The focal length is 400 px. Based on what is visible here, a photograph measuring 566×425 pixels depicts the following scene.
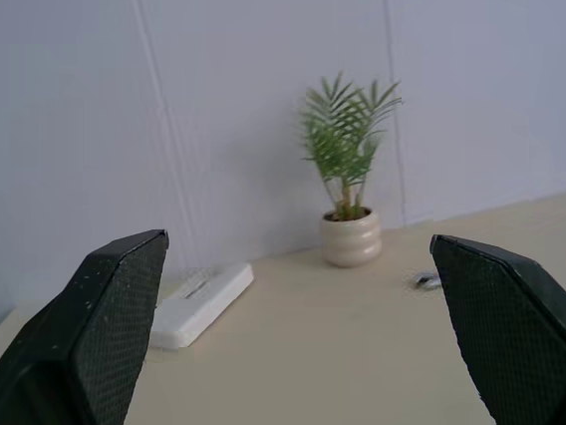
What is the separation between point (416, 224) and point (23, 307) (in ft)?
2.541

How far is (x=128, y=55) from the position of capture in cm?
65.9

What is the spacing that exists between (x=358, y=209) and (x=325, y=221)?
6.6 centimetres

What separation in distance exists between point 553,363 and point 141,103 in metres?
0.716

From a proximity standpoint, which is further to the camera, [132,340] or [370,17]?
[370,17]

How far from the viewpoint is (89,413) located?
61 mm

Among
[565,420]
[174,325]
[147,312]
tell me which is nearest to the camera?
[565,420]

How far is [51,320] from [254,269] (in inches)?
25.69

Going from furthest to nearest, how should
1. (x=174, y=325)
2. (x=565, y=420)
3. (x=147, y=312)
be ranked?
(x=174, y=325)
(x=147, y=312)
(x=565, y=420)

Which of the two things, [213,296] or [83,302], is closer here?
[83,302]

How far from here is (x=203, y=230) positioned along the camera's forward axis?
0.747 metres

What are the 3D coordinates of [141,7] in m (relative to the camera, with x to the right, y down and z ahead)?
(-0.232, -0.337, 0.642)

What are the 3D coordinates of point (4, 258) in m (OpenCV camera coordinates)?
(-0.533, 0.089, 0.733)

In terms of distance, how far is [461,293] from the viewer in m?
0.091

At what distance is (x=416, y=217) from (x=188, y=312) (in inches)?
18.50

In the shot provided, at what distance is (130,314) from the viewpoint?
0.248 ft

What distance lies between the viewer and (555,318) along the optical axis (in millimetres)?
64

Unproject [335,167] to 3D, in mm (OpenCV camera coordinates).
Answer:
(80, -70, 610)

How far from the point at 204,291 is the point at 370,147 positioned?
33.7 cm

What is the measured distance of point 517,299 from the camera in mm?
71

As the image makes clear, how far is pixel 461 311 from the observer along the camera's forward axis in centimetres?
9.1

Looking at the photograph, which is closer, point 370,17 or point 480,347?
point 480,347

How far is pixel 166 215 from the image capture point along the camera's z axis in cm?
73.4
